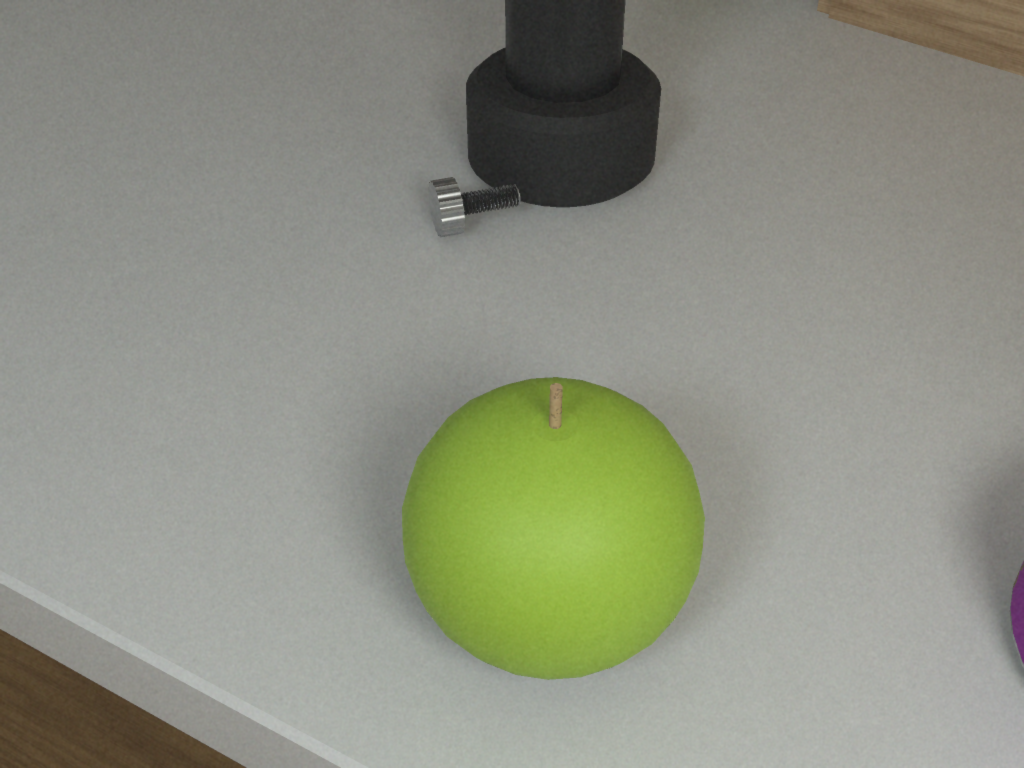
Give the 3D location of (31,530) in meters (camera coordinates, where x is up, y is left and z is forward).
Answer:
(-0.037, 0.122, 0.289)

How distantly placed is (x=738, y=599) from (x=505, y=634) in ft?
0.24

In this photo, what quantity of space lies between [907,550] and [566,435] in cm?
10.9

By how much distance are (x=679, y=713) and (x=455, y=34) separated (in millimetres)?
350

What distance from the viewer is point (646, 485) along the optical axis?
22.5 cm

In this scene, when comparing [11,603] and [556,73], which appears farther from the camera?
[556,73]

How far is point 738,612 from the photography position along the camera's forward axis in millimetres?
269

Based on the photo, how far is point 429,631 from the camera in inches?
10.45

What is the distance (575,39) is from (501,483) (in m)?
0.20

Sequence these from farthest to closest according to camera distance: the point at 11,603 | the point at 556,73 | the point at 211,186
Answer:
the point at 211,186, the point at 556,73, the point at 11,603

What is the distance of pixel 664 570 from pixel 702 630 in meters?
0.05

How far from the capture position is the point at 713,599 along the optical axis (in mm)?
272

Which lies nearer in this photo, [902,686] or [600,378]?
[902,686]

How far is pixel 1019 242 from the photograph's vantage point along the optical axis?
0.38m

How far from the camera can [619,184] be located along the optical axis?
39.7cm

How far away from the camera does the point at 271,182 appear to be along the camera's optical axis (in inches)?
16.30

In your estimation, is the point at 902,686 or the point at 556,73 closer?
the point at 902,686

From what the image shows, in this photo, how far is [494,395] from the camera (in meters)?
0.24

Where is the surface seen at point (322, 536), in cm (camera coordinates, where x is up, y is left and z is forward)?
(-3.9, 4.8, 28.7)

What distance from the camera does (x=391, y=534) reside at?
28.8 centimetres

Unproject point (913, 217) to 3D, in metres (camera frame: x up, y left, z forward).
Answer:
(0.058, -0.140, 0.395)

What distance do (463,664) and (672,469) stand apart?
6.9 centimetres

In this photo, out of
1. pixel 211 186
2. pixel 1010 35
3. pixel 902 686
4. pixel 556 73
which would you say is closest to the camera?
pixel 902 686
